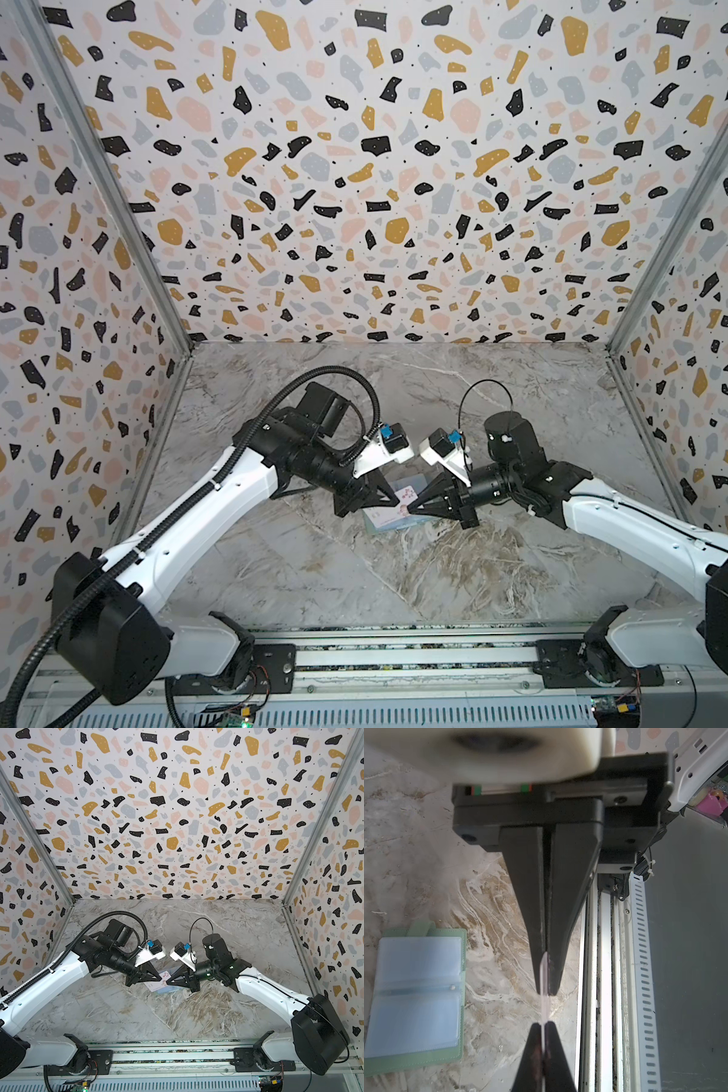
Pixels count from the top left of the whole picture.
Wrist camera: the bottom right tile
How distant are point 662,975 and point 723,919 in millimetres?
274

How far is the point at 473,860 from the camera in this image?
355mm

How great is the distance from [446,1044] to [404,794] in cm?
38.1

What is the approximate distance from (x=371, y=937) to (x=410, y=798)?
0.237m

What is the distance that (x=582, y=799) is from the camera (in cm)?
9.3

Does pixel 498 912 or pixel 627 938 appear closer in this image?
pixel 498 912

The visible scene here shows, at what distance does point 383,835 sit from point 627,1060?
0.504 m

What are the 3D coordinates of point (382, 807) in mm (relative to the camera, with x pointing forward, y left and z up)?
(336, 268, 156)

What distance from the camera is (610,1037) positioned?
32.1 cm

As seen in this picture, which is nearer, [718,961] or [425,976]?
[425,976]

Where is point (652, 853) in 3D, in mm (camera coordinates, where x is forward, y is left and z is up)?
(527, -265, 131)

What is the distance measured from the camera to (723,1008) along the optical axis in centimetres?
41.8

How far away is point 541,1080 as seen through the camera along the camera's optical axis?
6.6 cm

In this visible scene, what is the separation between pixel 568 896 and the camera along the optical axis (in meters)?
0.096

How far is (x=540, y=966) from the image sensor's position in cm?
10.3

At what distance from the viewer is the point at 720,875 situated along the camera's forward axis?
1.958 ft

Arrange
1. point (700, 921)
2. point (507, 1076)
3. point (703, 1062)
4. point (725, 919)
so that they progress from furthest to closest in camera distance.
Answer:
1. point (725, 919)
2. point (700, 921)
3. point (703, 1062)
4. point (507, 1076)
